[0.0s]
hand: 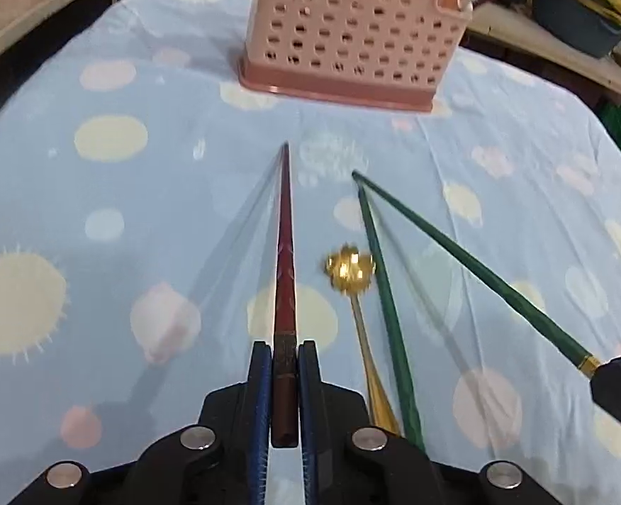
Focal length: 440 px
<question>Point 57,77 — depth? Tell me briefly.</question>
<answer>Point 57,77 sits about 30.3 centimetres away.</answer>
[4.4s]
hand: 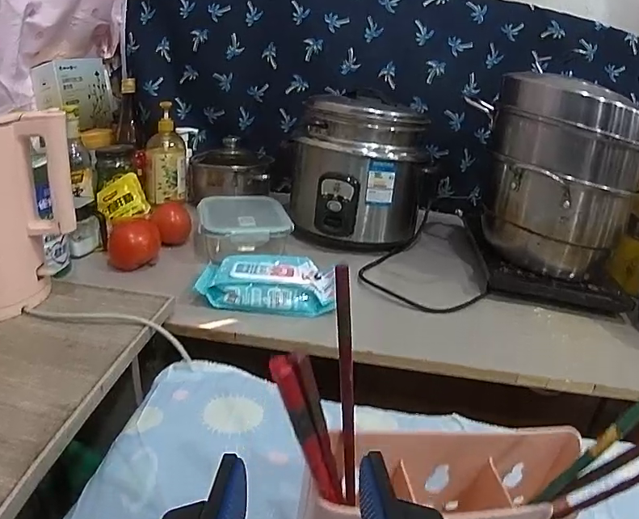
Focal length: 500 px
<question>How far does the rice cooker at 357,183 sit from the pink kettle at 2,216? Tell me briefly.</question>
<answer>approx 54.6 centimetres</answer>
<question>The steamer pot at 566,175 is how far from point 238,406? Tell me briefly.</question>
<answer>Around 57.9 centimetres, point to point.</answer>
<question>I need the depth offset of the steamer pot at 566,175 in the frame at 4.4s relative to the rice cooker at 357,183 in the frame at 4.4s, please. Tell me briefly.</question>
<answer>Close to -13.3 centimetres.</answer>
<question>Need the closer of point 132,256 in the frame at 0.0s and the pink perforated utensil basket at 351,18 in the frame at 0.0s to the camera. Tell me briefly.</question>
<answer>point 132,256 in the frame at 0.0s</answer>
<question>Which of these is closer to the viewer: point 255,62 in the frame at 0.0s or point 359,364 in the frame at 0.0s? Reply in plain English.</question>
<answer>Point 359,364 in the frame at 0.0s, by the look of it.</answer>
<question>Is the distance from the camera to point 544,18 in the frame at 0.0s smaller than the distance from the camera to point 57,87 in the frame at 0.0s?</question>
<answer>no</answer>
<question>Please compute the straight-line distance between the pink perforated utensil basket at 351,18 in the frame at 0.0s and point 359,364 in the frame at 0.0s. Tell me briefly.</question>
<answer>Just about 25.4 centimetres.</answer>
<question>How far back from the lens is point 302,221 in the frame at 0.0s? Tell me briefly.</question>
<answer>26.3 centimetres from the camera.</answer>
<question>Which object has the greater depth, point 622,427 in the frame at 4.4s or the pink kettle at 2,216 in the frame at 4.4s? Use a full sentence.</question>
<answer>I'd go with the pink kettle at 2,216 in the frame at 4.4s.</answer>
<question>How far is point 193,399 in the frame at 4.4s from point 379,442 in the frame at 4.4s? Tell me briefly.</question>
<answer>The distance is about 27.7 centimetres.</answer>
